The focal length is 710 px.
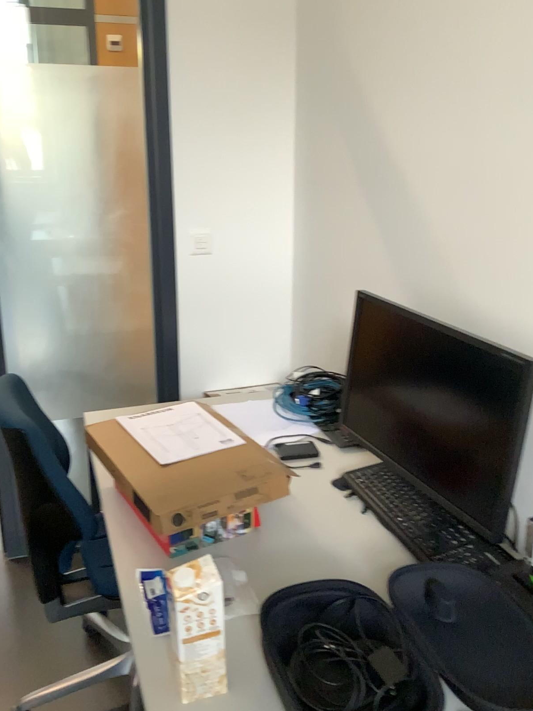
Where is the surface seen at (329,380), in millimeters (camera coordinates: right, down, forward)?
(202, 80, 2271)

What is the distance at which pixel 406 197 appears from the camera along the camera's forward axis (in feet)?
5.84

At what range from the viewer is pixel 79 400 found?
2.65 meters

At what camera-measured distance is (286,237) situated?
2.58 meters

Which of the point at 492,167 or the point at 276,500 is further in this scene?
the point at 276,500

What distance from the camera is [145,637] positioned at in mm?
1232

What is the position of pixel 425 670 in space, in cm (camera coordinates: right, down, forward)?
(23, 46, 105)

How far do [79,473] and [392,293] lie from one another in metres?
1.06

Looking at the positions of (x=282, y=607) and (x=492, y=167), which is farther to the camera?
(x=492, y=167)

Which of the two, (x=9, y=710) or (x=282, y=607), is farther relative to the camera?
(x=9, y=710)

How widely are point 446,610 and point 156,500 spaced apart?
0.57m

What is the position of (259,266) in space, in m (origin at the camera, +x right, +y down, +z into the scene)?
(-0.03, -0.33, 2.59)

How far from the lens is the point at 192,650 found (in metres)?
1.09

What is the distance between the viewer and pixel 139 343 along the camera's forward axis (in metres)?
2.66

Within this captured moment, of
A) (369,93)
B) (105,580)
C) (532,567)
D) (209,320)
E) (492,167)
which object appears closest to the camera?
(532,567)

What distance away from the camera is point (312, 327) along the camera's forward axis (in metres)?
2.49

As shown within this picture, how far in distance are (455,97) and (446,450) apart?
2.53ft

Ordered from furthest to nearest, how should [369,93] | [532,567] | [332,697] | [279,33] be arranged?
[279,33] > [369,93] > [532,567] > [332,697]

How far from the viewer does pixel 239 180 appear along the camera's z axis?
246cm

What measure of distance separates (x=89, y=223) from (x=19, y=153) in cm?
32

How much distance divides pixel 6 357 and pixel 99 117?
0.89 meters

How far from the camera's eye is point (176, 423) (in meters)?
1.71

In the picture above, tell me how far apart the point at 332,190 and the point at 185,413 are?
89 cm
